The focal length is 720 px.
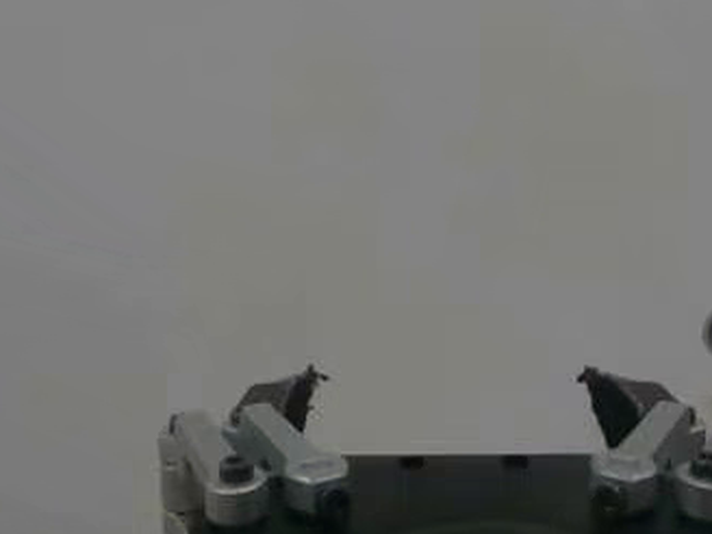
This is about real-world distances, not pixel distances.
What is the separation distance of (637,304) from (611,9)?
9.94 inches

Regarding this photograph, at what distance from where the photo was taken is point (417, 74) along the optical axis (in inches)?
23.24

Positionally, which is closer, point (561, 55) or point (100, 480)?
point (561, 55)

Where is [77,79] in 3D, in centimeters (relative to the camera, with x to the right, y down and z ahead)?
(-23.7, -16.1, 61.8)

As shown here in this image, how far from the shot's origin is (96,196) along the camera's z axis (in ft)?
2.077

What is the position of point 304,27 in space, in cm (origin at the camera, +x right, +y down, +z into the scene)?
(-4.2, -20.1, 59.3)

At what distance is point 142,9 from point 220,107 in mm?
104

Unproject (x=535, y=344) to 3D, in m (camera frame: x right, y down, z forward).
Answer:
(0.156, 0.066, 0.617)

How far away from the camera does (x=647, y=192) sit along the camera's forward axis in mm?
590

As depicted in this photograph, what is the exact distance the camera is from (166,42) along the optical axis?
1.988 ft

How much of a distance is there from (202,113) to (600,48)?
1.118 ft

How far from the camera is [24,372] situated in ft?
2.184

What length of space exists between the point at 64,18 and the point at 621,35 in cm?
47.2

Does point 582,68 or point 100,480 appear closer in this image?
point 582,68

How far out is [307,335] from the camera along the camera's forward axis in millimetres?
634

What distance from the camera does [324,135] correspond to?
23.83 inches

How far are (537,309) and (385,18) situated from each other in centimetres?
27.9

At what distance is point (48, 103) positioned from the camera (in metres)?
0.624

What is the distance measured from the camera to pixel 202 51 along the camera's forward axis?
0.604 m

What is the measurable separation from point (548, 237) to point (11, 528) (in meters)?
0.553
